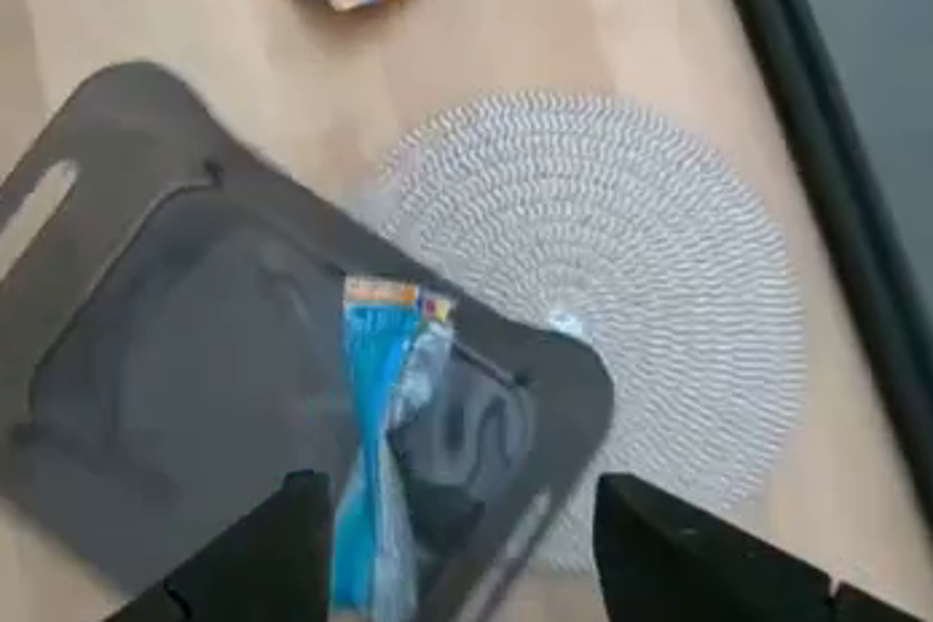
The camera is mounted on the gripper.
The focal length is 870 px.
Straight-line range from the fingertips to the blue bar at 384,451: 8in.
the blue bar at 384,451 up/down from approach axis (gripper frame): Down: 3in.
